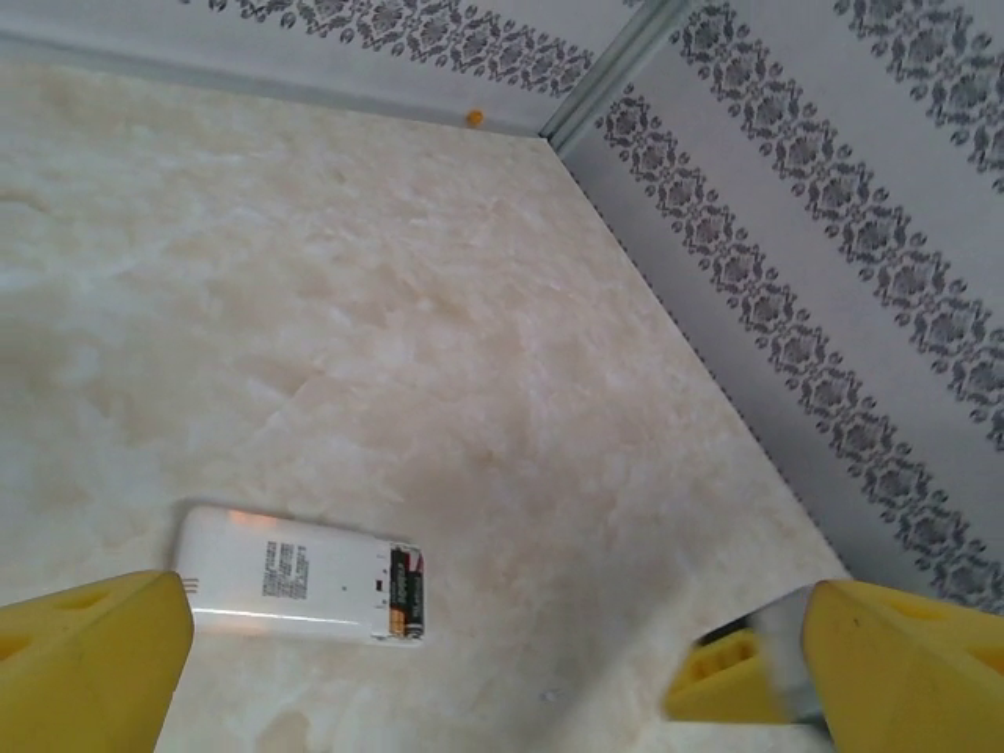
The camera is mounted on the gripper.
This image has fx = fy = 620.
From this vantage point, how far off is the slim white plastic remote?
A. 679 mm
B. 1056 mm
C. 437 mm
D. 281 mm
D

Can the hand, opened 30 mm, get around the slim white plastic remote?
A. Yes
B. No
B

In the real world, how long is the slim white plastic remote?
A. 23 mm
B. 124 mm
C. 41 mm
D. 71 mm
B

